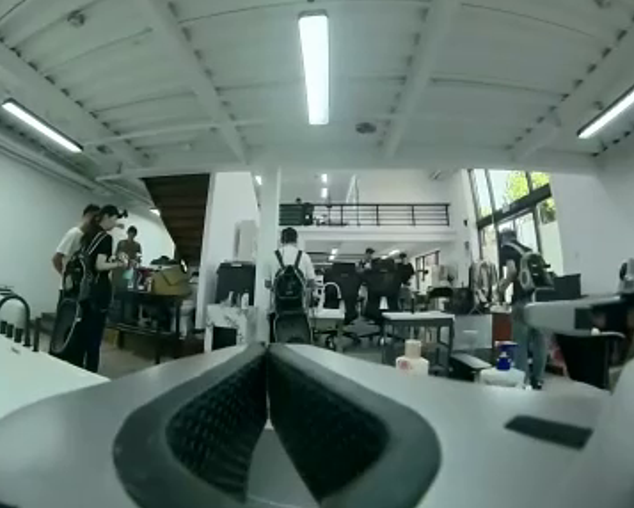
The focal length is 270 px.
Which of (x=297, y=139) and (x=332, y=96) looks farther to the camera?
(x=297, y=139)

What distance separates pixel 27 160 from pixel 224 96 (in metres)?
3.58

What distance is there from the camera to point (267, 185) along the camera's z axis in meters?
3.55

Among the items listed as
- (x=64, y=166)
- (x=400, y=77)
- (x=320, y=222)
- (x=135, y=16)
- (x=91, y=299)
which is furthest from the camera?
(x=320, y=222)

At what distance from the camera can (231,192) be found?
441.7cm

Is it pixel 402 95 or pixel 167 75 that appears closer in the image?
pixel 167 75

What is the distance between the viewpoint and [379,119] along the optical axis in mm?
2916

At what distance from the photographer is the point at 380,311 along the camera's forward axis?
376.0 cm

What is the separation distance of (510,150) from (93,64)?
17.691ft

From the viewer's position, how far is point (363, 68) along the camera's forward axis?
210.9cm

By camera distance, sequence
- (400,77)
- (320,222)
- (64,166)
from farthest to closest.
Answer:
(320,222) → (64,166) → (400,77)

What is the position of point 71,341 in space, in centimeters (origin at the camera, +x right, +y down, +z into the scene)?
(-199.3, 84.1, 166.9)

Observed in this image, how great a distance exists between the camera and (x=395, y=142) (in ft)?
10.15

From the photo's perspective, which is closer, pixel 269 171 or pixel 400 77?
pixel 400 77

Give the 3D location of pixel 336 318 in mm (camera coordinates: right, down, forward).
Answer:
(235, 760, 3184)

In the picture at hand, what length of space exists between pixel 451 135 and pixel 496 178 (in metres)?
3.21

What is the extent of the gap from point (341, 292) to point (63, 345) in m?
3.24

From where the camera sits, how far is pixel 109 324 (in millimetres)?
3148

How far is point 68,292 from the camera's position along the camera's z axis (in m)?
1.80

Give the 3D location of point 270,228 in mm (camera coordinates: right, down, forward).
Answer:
(-608, -336, 3502)

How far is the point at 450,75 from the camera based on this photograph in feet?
7.05

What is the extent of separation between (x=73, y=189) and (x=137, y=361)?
342.6 cm

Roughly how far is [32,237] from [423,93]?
5.91 m
